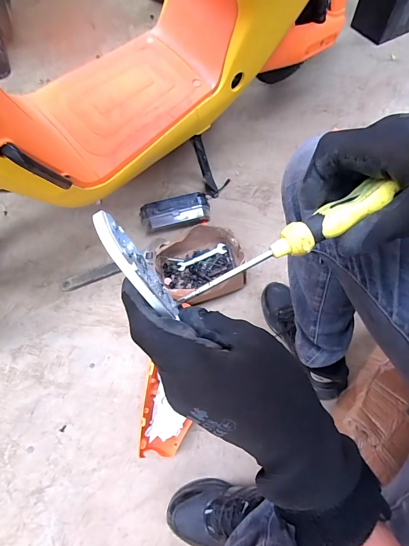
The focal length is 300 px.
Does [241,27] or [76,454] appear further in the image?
[241,27]

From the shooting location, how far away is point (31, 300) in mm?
769

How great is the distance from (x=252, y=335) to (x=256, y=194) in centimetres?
74.7

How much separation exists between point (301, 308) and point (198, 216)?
1.392 feet

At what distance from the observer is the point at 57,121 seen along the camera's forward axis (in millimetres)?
641

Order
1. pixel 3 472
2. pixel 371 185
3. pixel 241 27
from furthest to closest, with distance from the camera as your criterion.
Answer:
pixel 241 27 > pixel 3 472 > pixel 371 185

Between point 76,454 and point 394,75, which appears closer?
point 76,454

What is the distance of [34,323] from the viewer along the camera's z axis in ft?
2.437

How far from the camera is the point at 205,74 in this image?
0.707 m

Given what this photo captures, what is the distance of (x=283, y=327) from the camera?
64.1 cm

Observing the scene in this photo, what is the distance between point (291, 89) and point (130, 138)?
758 mm

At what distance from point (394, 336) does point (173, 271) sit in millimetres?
520

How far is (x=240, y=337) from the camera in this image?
19.4 centimetres

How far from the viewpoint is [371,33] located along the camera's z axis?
4.002 feet

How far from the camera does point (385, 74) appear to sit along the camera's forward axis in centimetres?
107.7

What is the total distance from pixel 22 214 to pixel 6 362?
0.425 m

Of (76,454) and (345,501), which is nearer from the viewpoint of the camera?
(345,501)

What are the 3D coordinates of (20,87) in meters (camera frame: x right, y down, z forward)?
(-0.714, -0.717, 1.175)

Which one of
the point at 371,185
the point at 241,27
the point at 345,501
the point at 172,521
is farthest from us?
the point at 241,27

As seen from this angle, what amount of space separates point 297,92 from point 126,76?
0.674 metres

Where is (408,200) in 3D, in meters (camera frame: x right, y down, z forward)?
(0.136, -0.048, 0.201)

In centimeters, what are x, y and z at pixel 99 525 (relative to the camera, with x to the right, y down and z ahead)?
(-19.5, 47.1, 56.5)

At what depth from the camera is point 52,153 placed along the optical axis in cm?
58.4
